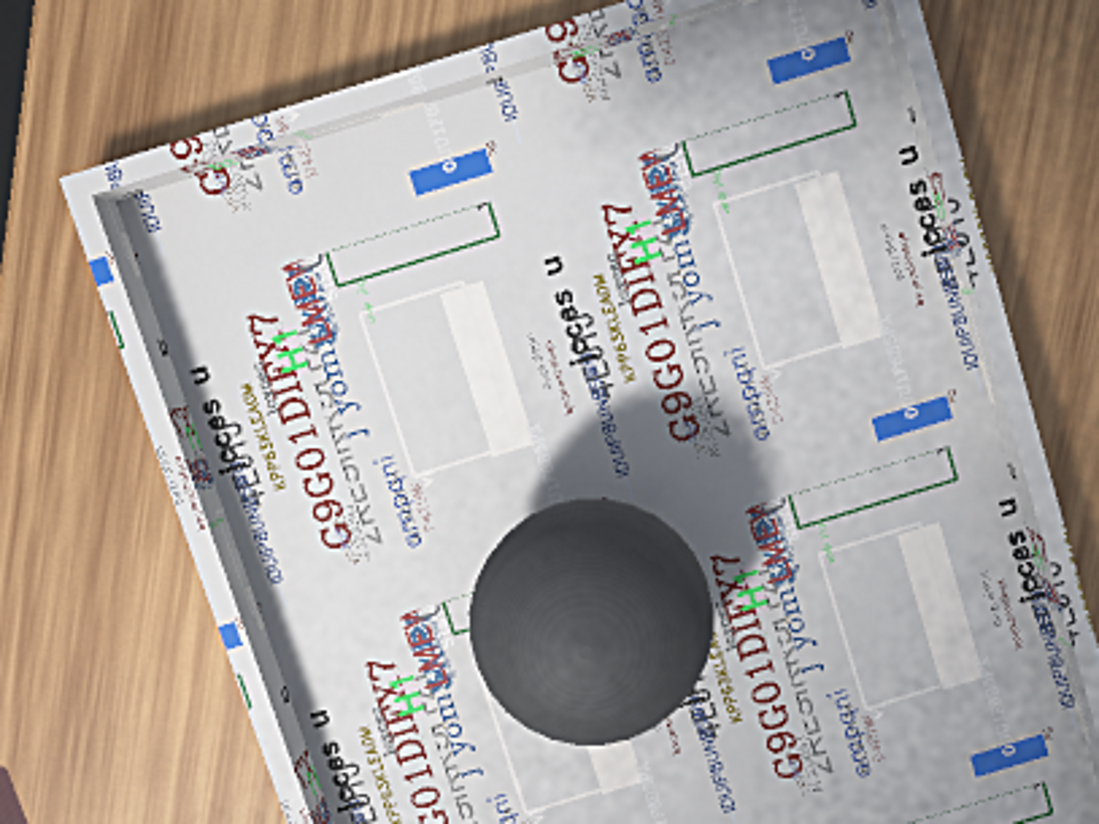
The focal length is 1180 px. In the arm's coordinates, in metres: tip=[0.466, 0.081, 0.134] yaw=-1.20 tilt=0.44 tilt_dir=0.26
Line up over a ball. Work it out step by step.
Ball: pixel (592, 622)
Going straight down, the gripper lands at: (615, 600)
Offset right in the picture ≈ -0.003 m
Offset up in the picture ≈ -0.003 m
Picture right, in the arm's axes = (cos(yaw), sin(yaw)) = (cos(-1.20), sin(-1.20)) = (0.362, -0.932)
Picture up, in the arm's axes = (-sin(yaw), cos(yaw)) = (0.932, 0.362)
Move = offset right · picture right + offset up · picture up = -0.003 · (0.362, -0.932) + (-0.003) · (0.932, 0.362) = (-0.004, 0.002) m
Target = tip + move = (0.466, 0.081) + (-0.004, 0.002) = (0.462, 0.083) m
Distance to move = √((-0.004)² + 0.002²) = 0.004 m
Lined up before moving (within 0.02 m)? 0.004 < 0.02, so yes
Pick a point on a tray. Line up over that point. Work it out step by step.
Tray: pixel (711, 368)
Going straight down, the gripper lands at: (615, 600)
Offset right in the picture ≈ 0.017 m
Offset up in the picture ≈ 0.035 m
Picture right, in the arm's axes = (cos(yaw), sin(yaw)) = (cos(-1.20), sin(-1.20)) = (0.362, -0.932)
Picture up, in the arm's axes = (-sin(yaw), cos(yaw)) = (0.932, 0.362)
Move = offset right · picture right + offset up · picture up = 0.017 · (0.362, -0.932) + 0.035 · (0.932, 0.362) = (0.039, -0.003) m
Target = tip + move = (0.466, 0.081) + (0.039, -0.003) = (0.505, 0.078) m
Distance to move = √(0.039² + (-0.003)²) = 0.039 m
Lined up before moving (within 0.02 m)? 0.039 ≥ 0.02, so no
